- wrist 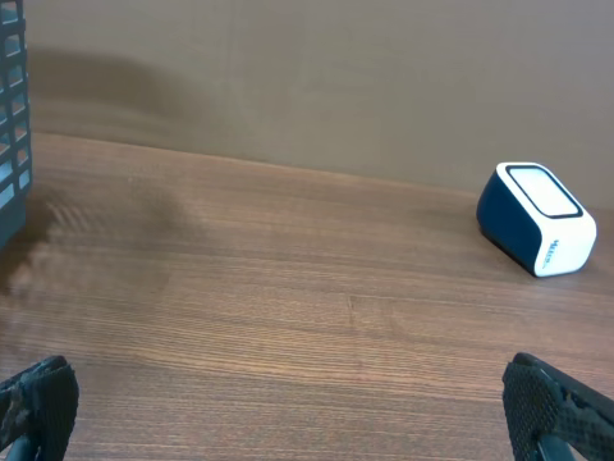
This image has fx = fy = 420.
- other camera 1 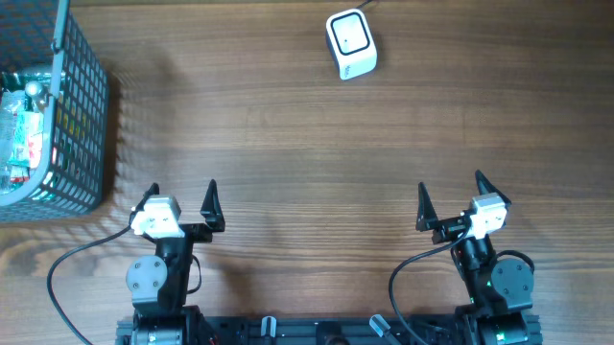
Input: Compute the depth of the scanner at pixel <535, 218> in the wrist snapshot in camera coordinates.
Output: It's 17.6 inches away.
